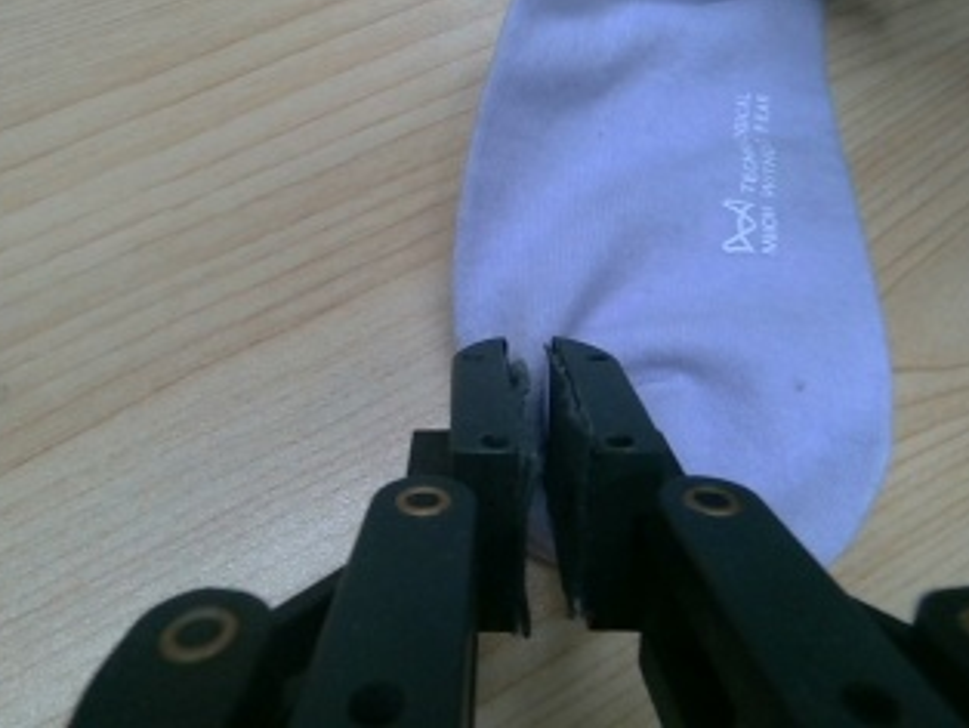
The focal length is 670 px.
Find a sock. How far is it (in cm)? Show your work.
Location: (661, 235)
Edges: (455, 274), (868, 274)
Span in pixels = 868 - 455 = 413 px
Real span ≈ 7.2 cm
Distance = focal length · real span / span in pixels = 670 · 7.2 / 413 = 11.7 cm
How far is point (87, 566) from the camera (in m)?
0.108
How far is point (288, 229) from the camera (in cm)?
13.4
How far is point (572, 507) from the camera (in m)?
0.081
